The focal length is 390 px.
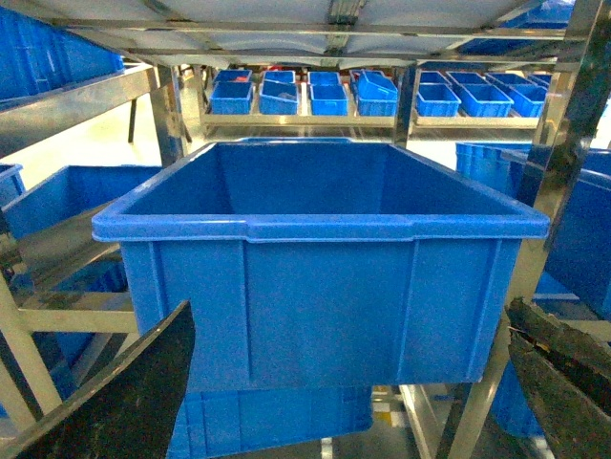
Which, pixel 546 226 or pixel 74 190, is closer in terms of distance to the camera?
pixel 546 226

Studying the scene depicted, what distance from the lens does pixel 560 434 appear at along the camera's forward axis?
0.275 feet

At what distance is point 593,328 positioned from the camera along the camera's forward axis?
0.496m

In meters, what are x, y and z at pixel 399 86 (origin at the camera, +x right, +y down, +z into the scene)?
(0.225, -0.397, 1.008)

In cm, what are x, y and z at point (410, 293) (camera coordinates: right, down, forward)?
(7.9, 4.5, 31.4)

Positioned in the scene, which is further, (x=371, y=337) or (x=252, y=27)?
(x=252, y=27)

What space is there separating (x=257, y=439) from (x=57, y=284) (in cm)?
45.1

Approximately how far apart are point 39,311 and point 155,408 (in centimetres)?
52.7

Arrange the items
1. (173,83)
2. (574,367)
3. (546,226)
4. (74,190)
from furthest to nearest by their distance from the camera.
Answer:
(74,190) → (173,83) → (546,226) → (574,367)

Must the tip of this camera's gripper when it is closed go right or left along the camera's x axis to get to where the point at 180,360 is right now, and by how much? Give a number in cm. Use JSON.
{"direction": "left", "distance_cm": 4.0}

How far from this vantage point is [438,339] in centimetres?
34.3

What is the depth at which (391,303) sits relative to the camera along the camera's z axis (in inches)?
12.64

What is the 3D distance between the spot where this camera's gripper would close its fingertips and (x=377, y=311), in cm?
23.1

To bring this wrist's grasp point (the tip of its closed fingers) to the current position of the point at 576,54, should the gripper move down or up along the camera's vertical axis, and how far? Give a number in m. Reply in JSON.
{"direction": "up", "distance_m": 0.194}

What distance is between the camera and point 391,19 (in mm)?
519

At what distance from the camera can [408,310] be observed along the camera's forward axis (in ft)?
1.054

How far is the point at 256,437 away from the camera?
2.415 feet

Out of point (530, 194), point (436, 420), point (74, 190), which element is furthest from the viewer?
point (74, 190)

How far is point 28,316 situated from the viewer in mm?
502

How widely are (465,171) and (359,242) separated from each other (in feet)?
2.922

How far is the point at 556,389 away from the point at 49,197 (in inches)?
52.87

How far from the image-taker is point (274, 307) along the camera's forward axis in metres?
0.316

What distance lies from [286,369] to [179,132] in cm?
90.3

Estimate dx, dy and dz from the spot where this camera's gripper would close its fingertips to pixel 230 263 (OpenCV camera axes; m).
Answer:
(-0.072, -0.003, 0.195)

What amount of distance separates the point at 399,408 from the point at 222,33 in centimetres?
91.7

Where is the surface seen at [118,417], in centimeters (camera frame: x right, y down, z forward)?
(-3.5, 3.2, 6.9)

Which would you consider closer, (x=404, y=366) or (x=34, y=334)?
(x=404, y=366)
